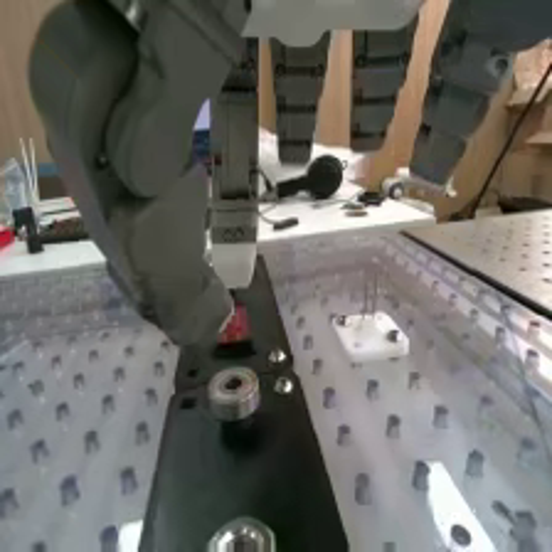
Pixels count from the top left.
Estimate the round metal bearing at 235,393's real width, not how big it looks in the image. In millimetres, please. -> 23 mm
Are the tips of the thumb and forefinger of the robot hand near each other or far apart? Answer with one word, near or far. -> Near
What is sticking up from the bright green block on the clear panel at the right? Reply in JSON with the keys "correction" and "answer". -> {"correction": "The block is white, not bright green.", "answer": "thin upright pins"}
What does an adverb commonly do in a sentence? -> An adverb commonly describes a verb, an adjective or another adverb.
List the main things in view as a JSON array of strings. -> ["robot hand", "long plate", "round metal parts", "clear panel with rows of holes", "small block with thin pins", "headphones", "table", "small red object"]
